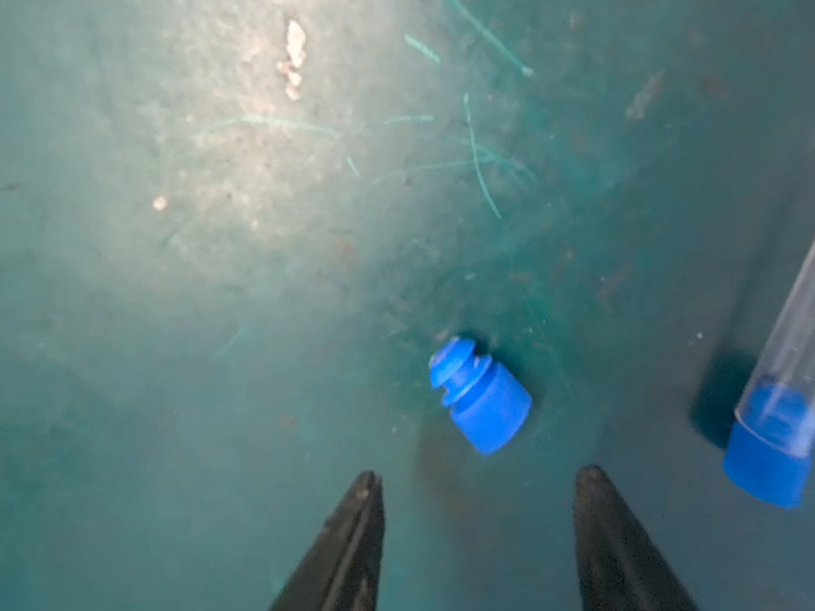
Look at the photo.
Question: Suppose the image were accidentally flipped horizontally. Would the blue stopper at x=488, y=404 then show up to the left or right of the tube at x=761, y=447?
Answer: right

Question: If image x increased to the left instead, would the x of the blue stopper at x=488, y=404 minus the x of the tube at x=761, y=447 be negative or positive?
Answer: positive

